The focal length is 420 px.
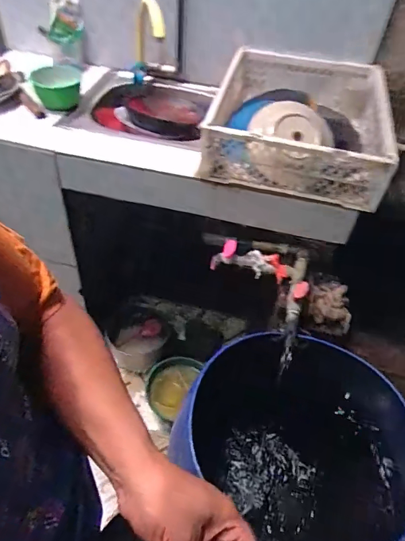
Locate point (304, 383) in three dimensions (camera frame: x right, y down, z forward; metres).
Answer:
(0.262, 0.290, 1.069)

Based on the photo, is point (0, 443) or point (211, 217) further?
point (211, 217)

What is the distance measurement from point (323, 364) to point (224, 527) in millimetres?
753

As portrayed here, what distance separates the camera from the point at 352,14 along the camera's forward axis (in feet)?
3.858

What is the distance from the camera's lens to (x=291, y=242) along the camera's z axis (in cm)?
104.3

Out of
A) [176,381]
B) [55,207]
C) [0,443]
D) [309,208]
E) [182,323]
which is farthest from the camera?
[182,323]

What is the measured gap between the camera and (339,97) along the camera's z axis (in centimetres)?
117.4

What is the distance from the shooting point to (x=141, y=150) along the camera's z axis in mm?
1022

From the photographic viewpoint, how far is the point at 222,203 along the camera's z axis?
1.005m

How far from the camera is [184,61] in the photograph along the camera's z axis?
4.183 feet

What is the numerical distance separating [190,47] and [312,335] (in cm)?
91.0

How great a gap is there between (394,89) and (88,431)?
131.0 cm

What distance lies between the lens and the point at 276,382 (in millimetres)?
1083

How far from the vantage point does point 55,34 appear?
1.173 metres

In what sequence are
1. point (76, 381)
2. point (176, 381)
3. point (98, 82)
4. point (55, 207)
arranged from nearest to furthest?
1. point (76, 381)
2. point (55, 207)
3. point (98, 82)
4. point (176, 381)

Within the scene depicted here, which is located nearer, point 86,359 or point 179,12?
point 86,359

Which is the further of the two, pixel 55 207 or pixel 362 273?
pixel 362 273

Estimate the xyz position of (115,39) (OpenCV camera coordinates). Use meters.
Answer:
(-0.257, -0.681, 1.228)

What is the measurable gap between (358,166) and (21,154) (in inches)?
30.64

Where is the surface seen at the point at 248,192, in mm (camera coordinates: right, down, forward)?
(108, -183, 968)

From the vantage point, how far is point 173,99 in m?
1.288

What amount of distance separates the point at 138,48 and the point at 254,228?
0.664 m

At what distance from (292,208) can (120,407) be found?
2.316ft
